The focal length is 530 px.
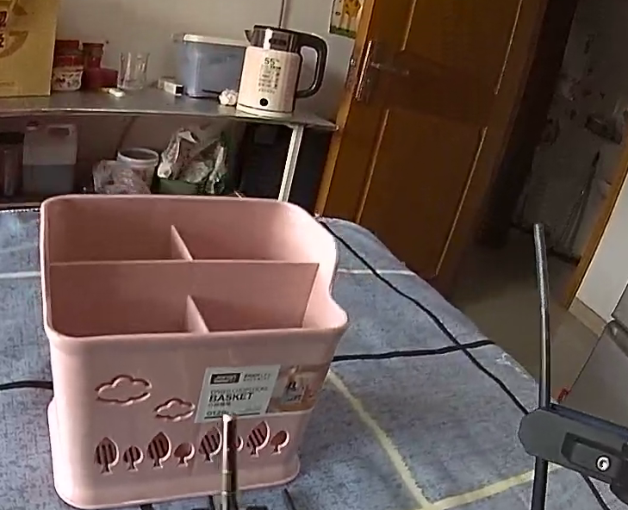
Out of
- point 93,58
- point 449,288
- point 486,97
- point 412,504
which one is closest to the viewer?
point 412,504

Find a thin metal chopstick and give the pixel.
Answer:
[226,467]

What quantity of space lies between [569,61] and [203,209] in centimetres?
368.4

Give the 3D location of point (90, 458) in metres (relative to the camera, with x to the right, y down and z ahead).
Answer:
(-0.109, 0.098, 0.230)

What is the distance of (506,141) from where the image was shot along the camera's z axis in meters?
1.935

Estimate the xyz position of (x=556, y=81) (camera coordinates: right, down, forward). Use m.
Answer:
(1.606, -1.219, 3.135)

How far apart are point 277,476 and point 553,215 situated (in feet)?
12.852

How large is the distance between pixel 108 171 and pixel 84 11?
0.514 meters

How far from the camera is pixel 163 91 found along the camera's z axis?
57.22 inches

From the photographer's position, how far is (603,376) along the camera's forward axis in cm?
99.0

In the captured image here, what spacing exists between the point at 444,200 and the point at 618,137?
8.690 ft

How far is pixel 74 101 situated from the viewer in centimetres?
117.2

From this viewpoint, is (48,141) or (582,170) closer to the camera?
(48,141)

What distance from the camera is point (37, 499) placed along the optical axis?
9.02 inches

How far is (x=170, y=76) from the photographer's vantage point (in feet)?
5.159

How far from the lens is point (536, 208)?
11.810 ft

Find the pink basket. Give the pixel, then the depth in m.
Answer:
(182,415), 0.242 m

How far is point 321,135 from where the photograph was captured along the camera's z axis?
58.05 inches

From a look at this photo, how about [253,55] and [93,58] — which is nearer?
[253,55]
